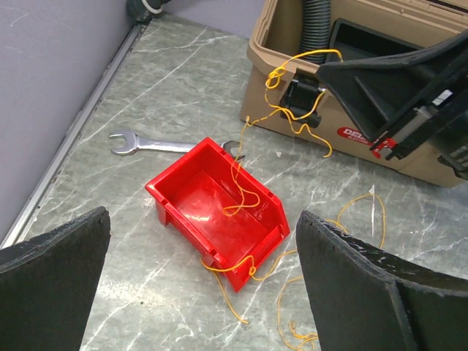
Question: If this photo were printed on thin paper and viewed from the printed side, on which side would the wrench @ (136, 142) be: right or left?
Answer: Left

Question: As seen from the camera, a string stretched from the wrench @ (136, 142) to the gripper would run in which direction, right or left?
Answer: Right

